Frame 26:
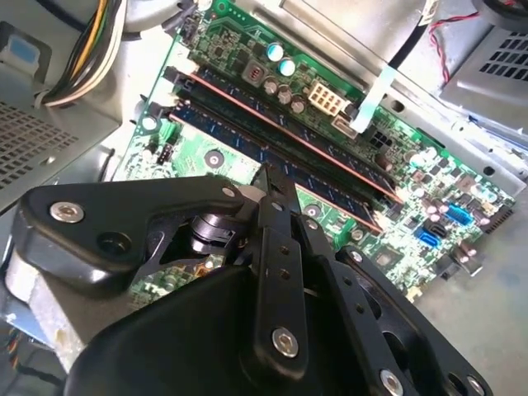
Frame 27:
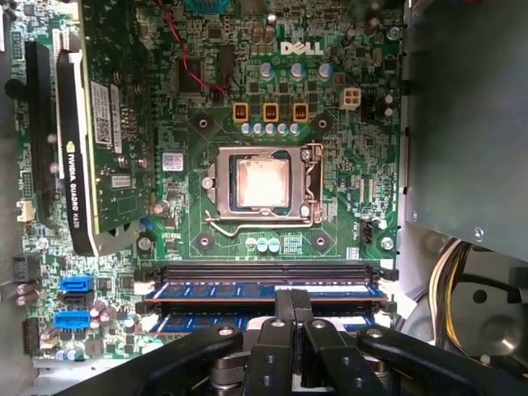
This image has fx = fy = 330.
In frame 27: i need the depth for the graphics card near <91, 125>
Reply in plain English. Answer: Roughly 5.3 inches.
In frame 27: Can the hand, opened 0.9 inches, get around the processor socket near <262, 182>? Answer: no
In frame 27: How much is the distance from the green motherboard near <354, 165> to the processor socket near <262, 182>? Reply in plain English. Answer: It's about 2.4 inches.
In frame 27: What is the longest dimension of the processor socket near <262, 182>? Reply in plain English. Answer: Around 2.9 inches long.
